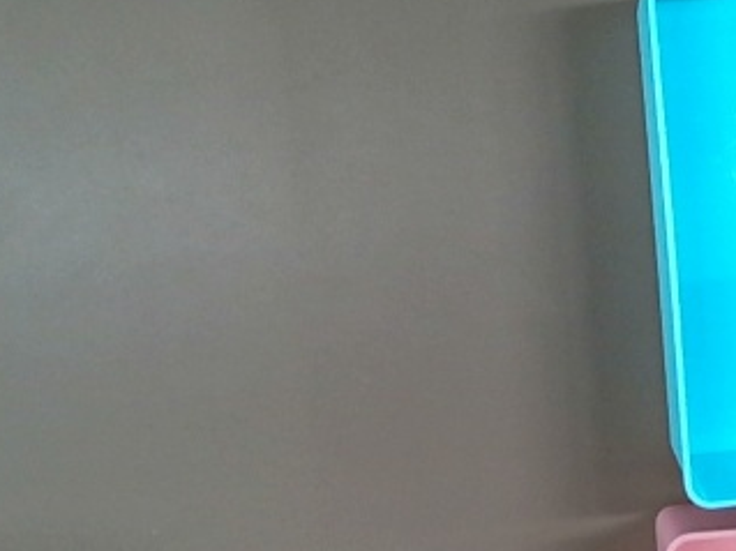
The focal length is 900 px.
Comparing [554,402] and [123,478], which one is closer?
[554,402]

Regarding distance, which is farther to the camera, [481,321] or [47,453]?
[47,453]

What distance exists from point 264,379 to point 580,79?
0.287 m

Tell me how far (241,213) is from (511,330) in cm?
19.5

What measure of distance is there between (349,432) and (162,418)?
12.8 centimetres

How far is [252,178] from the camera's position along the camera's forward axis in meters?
0.615

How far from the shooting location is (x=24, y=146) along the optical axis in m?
0.642

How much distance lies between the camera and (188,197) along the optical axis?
2.042ft

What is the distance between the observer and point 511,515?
1.905ft

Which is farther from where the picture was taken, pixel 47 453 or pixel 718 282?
pixel 47 453

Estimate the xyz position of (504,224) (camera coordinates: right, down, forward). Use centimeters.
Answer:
(9.0, -3.3, 58.6)

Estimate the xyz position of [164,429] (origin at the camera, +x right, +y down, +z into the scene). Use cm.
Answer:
(-13.6, 10.6, 62.2)

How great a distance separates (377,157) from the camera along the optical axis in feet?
1.972

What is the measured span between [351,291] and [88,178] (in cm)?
19.2

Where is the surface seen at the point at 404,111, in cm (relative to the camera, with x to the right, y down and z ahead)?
(2.6, -10.5, 59.8)

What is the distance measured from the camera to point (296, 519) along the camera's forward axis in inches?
23.84

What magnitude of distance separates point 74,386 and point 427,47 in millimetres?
329

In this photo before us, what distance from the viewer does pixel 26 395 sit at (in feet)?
2.098

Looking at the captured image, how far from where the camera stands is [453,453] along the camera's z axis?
1.930 ft

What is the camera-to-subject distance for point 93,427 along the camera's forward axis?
24.84 inches

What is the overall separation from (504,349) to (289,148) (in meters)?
0.193
